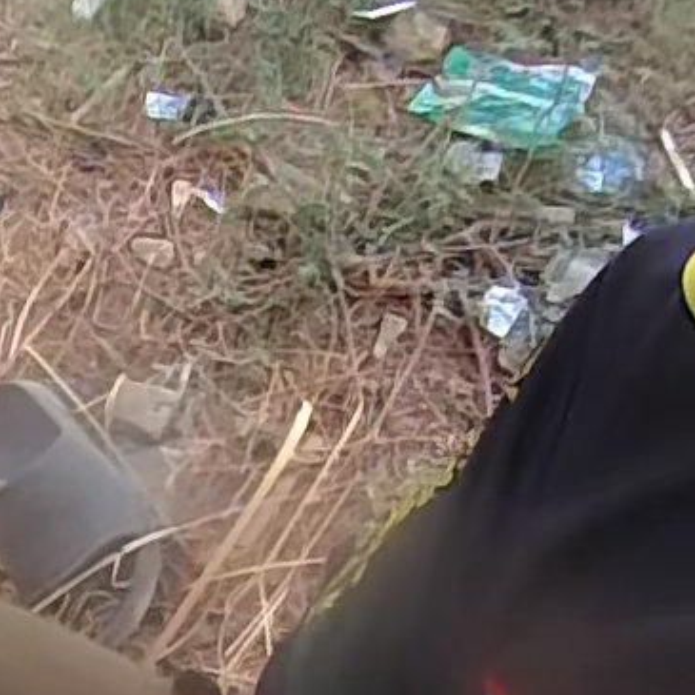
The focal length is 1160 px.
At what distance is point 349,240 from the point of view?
1.11 meters

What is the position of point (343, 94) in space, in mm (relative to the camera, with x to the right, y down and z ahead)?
(-5, -275, 1274)

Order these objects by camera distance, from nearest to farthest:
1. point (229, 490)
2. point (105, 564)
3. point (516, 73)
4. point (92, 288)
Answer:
point (105, 564)
point (229, 490)
point (92, 288)
point (516, 73)

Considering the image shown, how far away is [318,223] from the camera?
3.705 ft

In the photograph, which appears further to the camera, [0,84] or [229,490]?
[0,84]

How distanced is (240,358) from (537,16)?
21.53 inches

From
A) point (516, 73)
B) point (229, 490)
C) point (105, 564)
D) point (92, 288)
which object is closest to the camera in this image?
point (105, 564)

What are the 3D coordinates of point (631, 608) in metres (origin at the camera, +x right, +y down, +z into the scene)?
(0.059, 0.055, 0.242)

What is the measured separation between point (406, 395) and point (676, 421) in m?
0.79

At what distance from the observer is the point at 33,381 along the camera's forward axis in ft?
3.42

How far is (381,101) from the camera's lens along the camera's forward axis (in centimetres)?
126.1

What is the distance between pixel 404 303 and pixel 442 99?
10.52 inches

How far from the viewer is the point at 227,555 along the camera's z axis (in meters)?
0.96

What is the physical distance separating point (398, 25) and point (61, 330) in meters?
0.52

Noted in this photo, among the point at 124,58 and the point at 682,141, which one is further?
the point at 124,58

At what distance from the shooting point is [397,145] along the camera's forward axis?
3.974ft

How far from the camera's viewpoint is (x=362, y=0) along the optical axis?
1.35 m

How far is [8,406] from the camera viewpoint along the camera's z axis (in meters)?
0.99

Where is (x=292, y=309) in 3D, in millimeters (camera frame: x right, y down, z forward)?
(-52, -35, 1086)

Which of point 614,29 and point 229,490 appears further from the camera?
point 614,29

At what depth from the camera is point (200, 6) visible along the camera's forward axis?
1356 millimetres

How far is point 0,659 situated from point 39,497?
428mm

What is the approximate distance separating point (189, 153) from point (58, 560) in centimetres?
49.6
